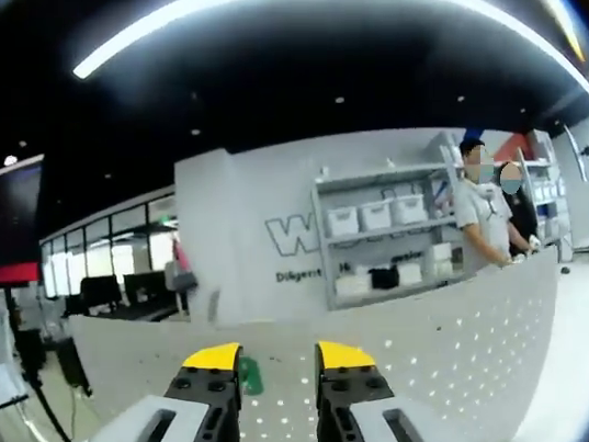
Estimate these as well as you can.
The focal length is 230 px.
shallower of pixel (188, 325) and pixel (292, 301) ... Pixel (188, 325)
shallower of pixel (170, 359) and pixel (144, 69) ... Pixel (170, 359)
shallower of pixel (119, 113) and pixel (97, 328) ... Pixel (97, 328)
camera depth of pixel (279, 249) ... 2.73 m
